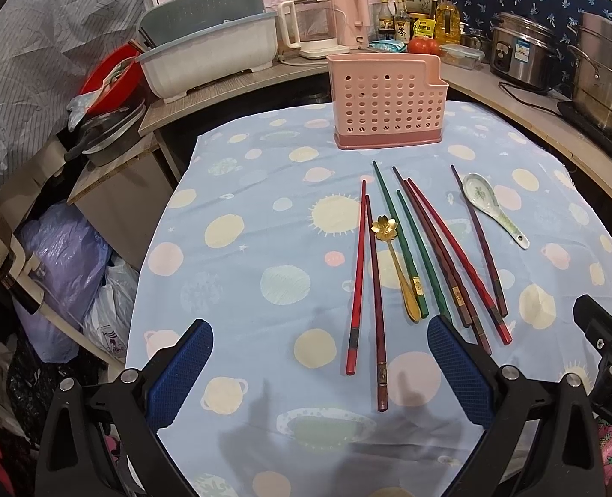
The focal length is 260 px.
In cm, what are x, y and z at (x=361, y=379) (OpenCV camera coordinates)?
(4.3, 10.4, 18.8)

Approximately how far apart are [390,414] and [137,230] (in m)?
0.88

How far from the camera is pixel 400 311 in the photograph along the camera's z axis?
0.22m

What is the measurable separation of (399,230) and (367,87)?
0.21 metres

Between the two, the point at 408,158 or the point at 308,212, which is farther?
the point at 408,158

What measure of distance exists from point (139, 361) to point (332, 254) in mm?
231

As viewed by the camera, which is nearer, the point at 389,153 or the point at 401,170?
the point at 401,170

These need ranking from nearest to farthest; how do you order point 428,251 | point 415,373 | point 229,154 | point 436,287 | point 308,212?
point 415,373
point 436,287
point 428,251
point 308,212
point 229,154

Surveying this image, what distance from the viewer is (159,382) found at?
6.7 centimetres

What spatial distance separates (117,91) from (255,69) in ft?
1.44

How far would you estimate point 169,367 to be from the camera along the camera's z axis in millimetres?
75

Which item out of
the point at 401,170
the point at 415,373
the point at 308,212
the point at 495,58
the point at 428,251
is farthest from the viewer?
the point at 495,58

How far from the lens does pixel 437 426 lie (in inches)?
5.87

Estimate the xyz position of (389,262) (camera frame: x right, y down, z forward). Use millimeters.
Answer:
(83, 14, 253)

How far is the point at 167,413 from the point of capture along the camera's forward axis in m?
0.07

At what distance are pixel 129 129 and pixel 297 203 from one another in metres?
0.66

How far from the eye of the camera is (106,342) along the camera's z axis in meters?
0.72

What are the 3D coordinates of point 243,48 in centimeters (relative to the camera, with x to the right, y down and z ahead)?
(-17.7, -54.1, 55.1)

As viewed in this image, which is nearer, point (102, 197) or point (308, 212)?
point (308, 212)

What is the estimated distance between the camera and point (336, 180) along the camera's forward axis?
0.35 meters

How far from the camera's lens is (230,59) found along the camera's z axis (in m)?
0.56

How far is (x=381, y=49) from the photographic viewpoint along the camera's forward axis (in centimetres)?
76.1

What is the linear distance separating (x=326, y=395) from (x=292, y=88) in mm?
806
